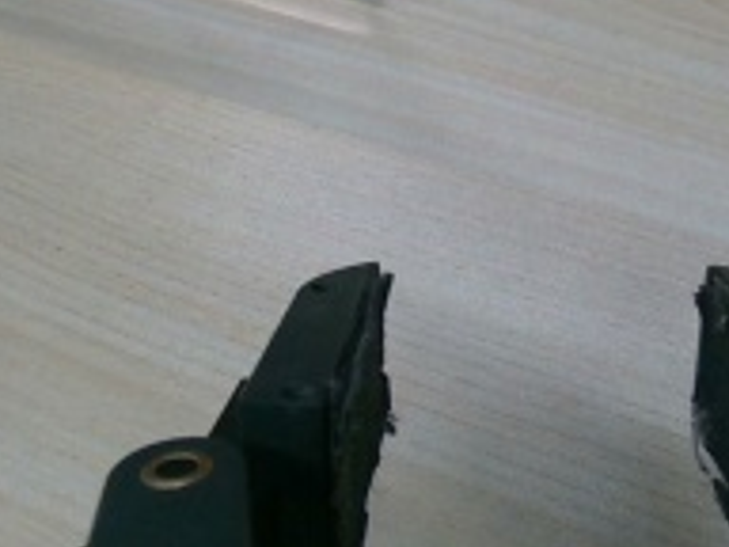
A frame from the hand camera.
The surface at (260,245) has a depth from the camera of 6.2 in.
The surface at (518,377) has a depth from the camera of 5.3 in.
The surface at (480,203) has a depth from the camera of 6.0 in.
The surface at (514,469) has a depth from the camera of 5.1 in.
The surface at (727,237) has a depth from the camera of 5.4 in.
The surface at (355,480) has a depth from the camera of 3.2 in.
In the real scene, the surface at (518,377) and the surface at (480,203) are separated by 1.4 in, point to point.
